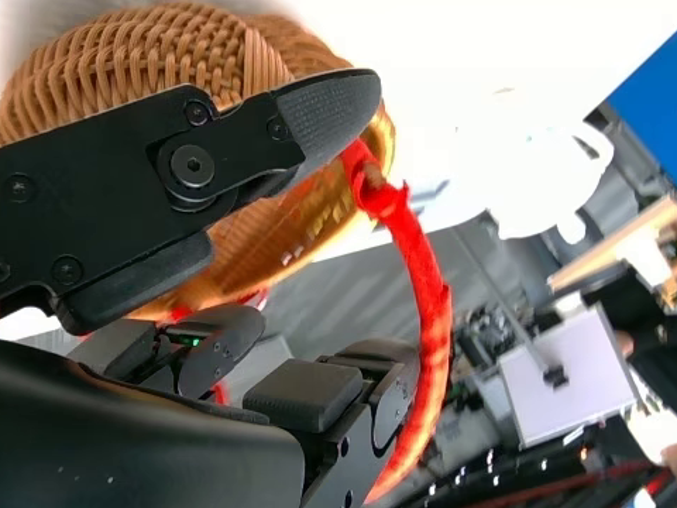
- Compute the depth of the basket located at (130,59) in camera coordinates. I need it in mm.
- Somewhere near 188 mm.
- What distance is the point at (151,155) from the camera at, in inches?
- The camera is 3.3 in from the point at (151,155).
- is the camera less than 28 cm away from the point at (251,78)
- Yep
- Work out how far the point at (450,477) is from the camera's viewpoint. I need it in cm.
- 475.5 cm from the camera.
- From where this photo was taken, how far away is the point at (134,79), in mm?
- About 189 mm.
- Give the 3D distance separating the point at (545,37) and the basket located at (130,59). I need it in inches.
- 14.3 in
